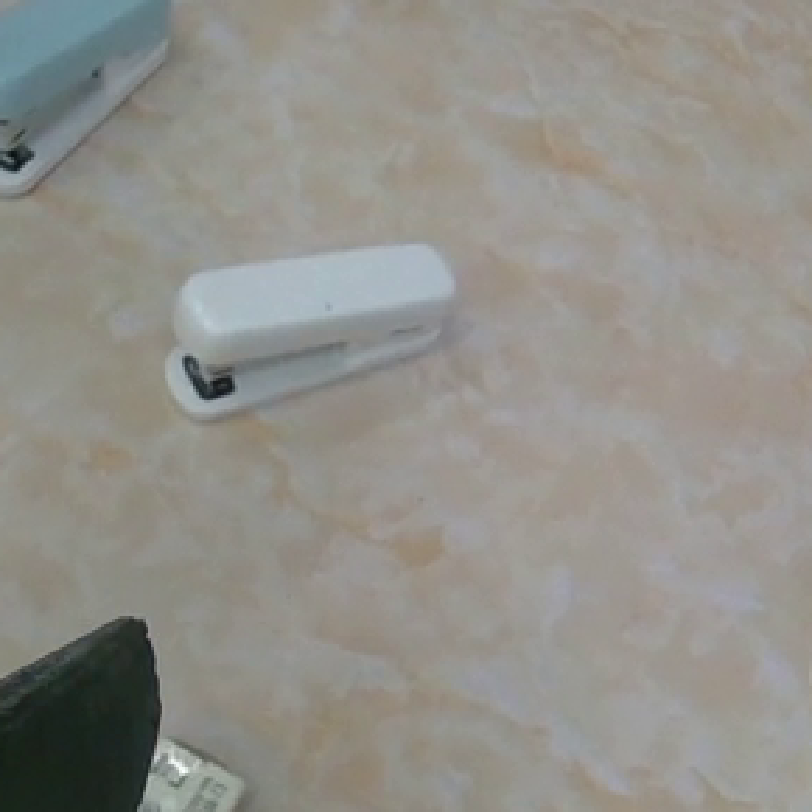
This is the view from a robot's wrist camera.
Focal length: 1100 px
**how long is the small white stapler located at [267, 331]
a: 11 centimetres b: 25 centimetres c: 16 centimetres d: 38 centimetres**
a: 11 centimetres

